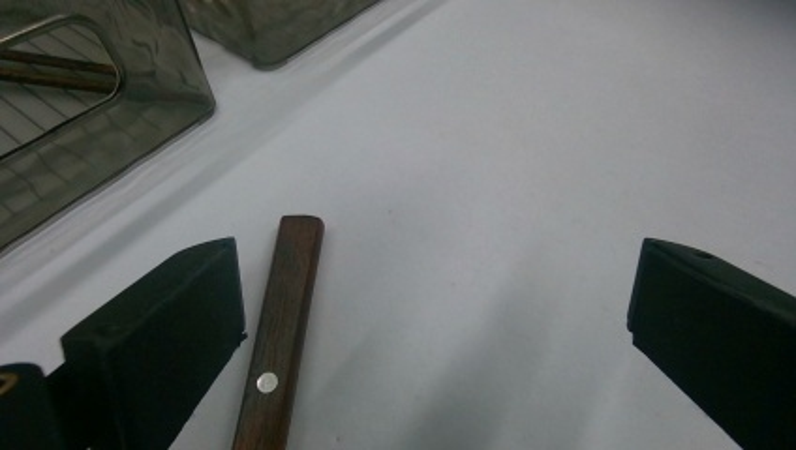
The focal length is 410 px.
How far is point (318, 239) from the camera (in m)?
0.154
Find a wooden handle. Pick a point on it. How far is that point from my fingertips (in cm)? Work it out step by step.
Where the fingertips would meet: at (432, 252), depth ≈ 11.4 cm
Wooden handle: at (280, 329), depth ≈ 13.3 cm
Ahead = object depth - fingertip depth = 13.3 - 11.4 = 1.9 cm
Right of the fingertips ≈ -4.8 cm
Down from the fingertips ≈ 2.7 cm
Distance = √(ahead² + right² + down²) = √(1.9² + (-4.8)² + 2.7²) = 5.8 cm
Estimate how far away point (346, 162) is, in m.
0.183
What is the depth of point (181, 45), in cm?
16.2
